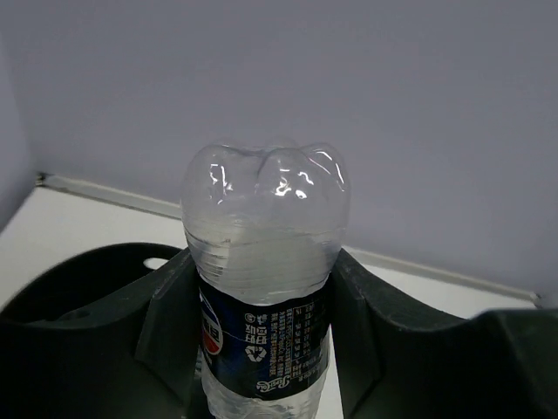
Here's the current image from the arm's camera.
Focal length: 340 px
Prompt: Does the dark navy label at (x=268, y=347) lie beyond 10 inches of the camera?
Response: No

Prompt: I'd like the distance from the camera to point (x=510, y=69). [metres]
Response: 0.454 metres

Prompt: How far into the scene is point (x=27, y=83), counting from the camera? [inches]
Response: 19.8 inches

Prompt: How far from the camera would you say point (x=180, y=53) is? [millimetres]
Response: 462 millimetres

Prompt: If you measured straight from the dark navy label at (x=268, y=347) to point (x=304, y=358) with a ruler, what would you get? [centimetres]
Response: 1.5 centimetres

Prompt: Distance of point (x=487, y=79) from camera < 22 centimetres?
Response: No

